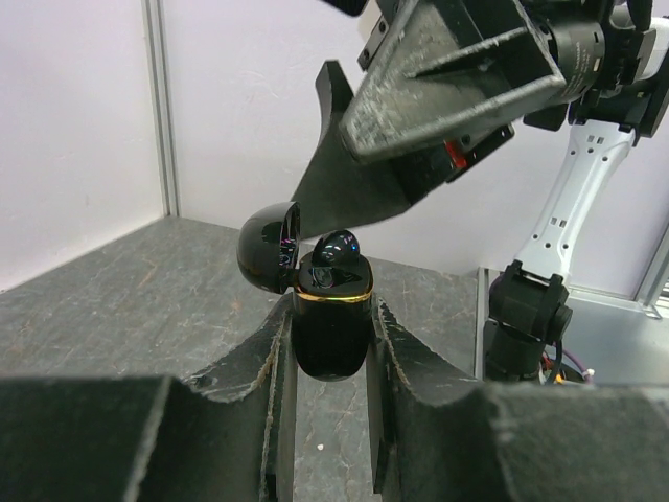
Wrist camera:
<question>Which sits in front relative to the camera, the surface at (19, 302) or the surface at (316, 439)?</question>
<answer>The surface at (316, 439).</answer>
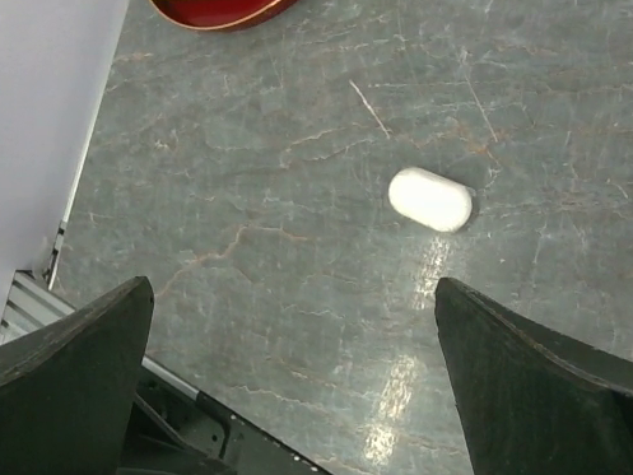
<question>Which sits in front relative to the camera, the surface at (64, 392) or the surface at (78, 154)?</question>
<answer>The surface at (64, 392).</answer>
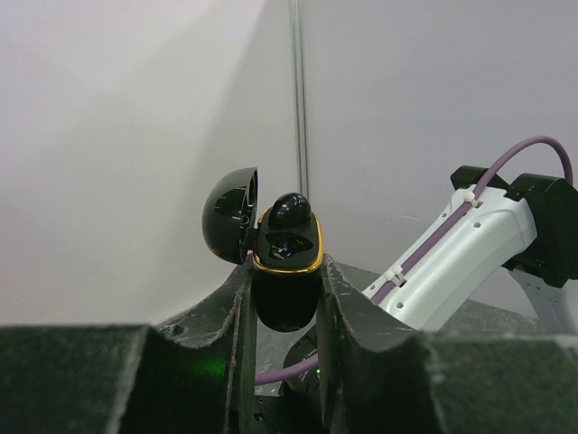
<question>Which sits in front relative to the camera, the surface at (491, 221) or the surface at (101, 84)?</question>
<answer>The surface at (491, 221).</answer>
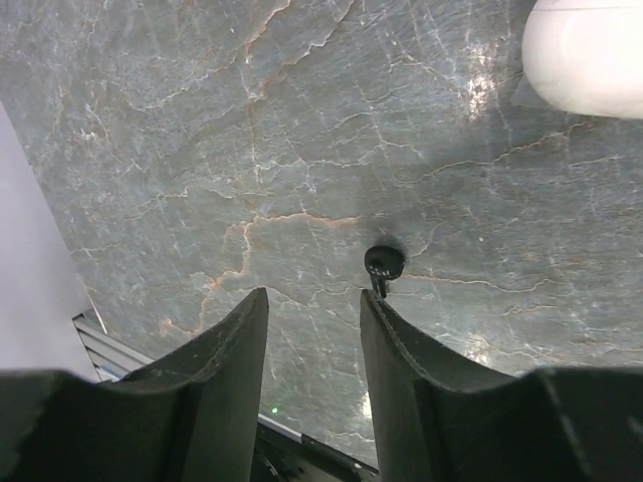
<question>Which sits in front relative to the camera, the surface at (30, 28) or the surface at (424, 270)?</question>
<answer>The surface at (424, 270).</answer>
